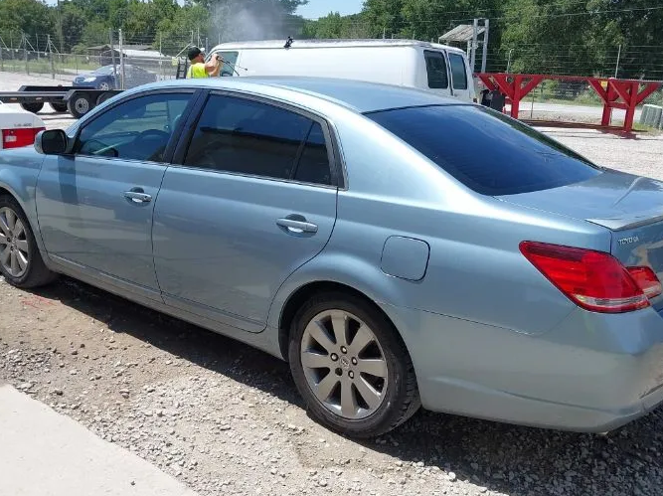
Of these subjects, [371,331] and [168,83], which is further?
[168,83]

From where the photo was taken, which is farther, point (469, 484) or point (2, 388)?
point (2, 388)

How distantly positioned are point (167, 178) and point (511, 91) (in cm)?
1822

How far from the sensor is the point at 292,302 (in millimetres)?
3219

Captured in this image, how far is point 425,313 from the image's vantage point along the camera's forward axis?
106 inches

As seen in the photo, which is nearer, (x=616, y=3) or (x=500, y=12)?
(x=616, y=3)

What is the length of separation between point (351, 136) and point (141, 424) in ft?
5.55

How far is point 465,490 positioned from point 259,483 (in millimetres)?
857

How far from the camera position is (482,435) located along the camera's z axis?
3.18 meters

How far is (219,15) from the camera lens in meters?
47.6

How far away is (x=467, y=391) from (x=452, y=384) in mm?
66

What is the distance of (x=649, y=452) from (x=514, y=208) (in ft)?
4.50

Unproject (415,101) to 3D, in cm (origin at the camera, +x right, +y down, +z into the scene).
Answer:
(46, -79, 359)

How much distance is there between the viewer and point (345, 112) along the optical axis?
10.5 ft

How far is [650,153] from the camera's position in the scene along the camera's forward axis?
48.1 feet

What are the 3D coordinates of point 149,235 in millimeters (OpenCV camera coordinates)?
(-1005, -72, 3774)

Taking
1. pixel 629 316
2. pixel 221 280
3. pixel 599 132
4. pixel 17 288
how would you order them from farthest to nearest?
pixel 599 132, pixel 17 288, pixel 221 280, pixel 629 316

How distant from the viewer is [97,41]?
217 feet

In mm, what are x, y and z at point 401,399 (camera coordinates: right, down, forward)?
(300, 650, 2887)

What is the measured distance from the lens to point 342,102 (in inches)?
129

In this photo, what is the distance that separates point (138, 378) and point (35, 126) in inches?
162

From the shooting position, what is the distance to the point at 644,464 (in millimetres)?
2923

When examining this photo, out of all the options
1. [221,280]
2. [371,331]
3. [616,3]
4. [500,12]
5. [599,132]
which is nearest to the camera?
[371,331]
